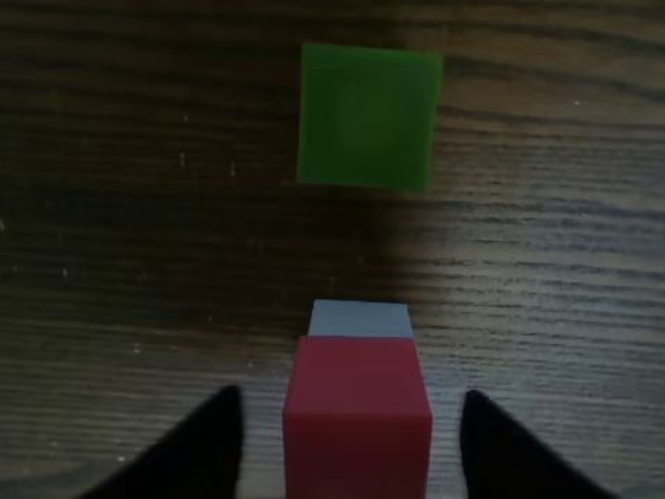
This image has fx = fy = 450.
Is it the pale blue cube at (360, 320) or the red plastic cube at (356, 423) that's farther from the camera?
The pale blue cube is further away.
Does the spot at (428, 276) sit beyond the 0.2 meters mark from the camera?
No
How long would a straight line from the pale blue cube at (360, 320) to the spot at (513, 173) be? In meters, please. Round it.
Roughly 0.05 meters in a straight line.
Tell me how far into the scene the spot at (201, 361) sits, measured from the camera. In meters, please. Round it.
About 0.13 meters.
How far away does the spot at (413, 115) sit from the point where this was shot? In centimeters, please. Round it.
8 centimeters from the camera.
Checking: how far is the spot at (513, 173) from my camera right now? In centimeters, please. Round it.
That's 11 centimeters.
